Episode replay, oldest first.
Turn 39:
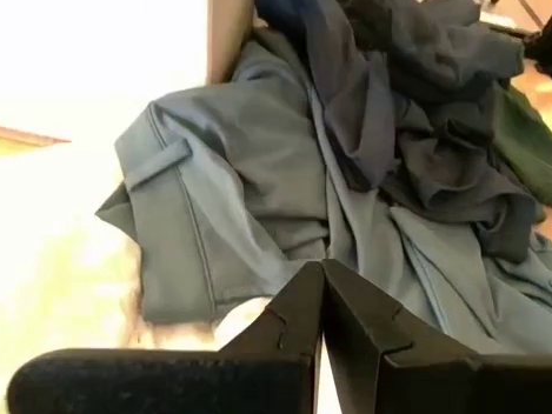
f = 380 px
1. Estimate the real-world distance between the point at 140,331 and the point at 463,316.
20.3 centimetres
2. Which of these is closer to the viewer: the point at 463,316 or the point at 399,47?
the point at 463,316
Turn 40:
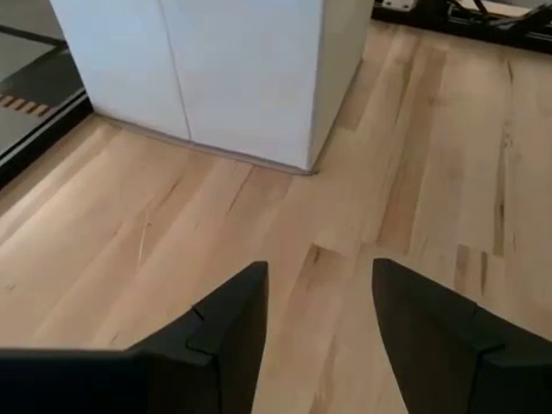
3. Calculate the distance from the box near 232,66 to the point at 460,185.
27.5 centimetres
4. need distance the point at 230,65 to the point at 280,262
18.4 centimetres
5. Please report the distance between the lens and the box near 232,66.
34.4 centimetres
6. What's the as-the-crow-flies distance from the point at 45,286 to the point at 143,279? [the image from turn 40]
8.1 centimetres
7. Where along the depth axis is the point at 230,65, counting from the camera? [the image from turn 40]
34.3 centimetres
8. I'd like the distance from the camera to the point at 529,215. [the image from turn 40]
39.4 centimetres
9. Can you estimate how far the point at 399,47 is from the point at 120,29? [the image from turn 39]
22.4 centimetres
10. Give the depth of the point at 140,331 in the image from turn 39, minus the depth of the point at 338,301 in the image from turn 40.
-10.1 centimetres
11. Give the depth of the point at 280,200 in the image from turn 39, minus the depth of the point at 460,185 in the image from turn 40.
-16.2 centimetres
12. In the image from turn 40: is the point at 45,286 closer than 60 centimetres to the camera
yes
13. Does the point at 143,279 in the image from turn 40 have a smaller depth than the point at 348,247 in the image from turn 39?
no
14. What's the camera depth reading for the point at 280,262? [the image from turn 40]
34.7 centimetres
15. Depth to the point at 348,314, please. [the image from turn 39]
7.4 centimetres
